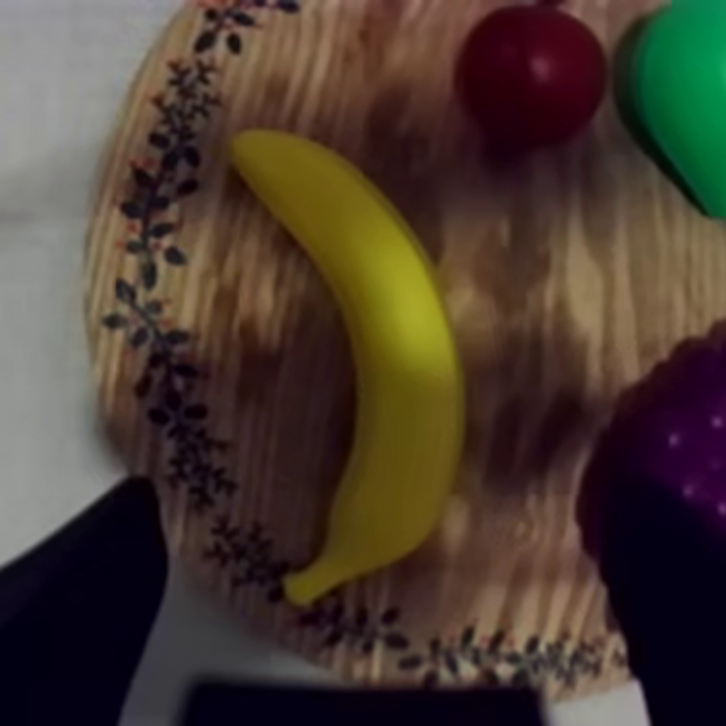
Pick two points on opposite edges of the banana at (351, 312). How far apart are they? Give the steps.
True span: about 12.5 cm
Edges: (331, 151), (383, 566)
Apparent span = sqrt((383 - 331)^2 + (566 - 151)^2) = 418 px
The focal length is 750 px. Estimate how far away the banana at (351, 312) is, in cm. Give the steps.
Distance = focal length * true span / apparent span = 750 * 12.5 / 418 = 22.4 cm
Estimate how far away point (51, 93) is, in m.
0.22
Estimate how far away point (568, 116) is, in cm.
21.5
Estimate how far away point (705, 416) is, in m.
0.22
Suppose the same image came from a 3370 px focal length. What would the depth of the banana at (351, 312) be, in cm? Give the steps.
Distance = focal length * true span / apparent span = 3370 * 12.5 / 418 = 100.8 cm
